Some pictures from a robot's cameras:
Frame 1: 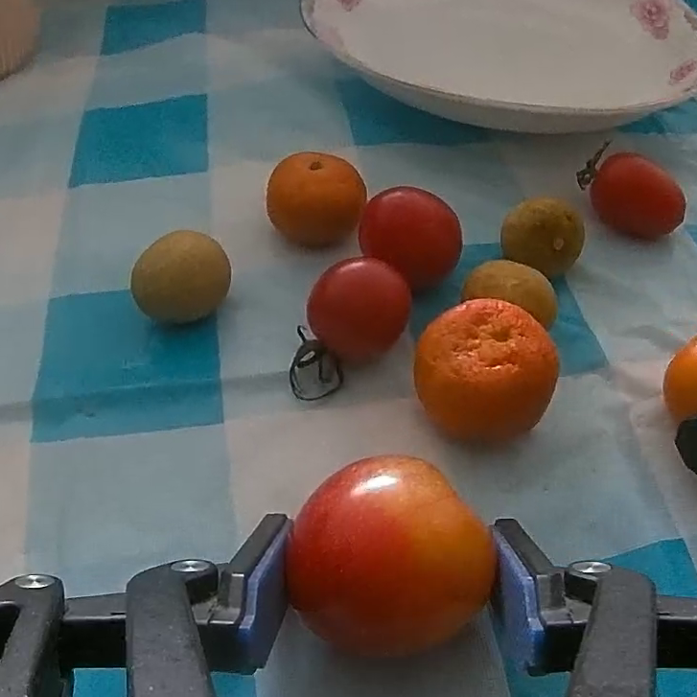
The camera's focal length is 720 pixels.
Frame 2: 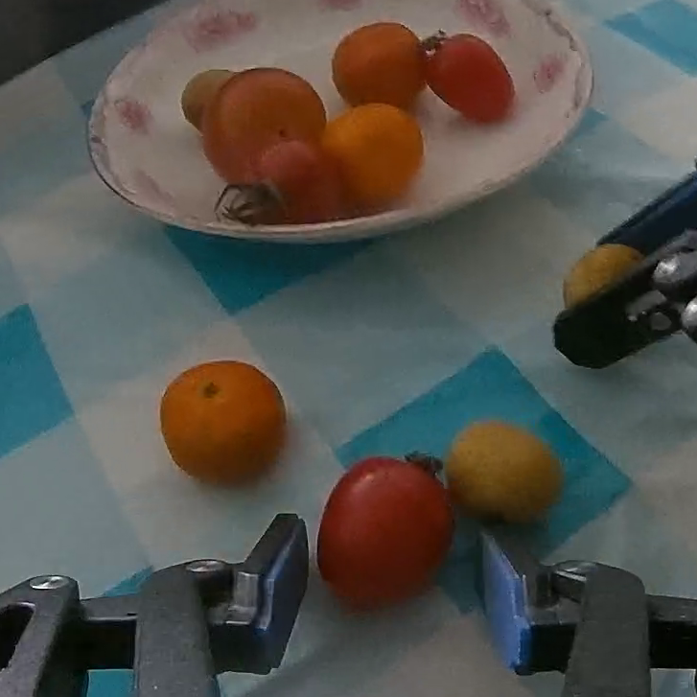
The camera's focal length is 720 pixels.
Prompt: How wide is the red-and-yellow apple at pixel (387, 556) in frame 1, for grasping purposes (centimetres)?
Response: 3.7 centimeters

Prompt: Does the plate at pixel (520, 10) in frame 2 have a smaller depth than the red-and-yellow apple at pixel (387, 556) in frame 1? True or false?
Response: false

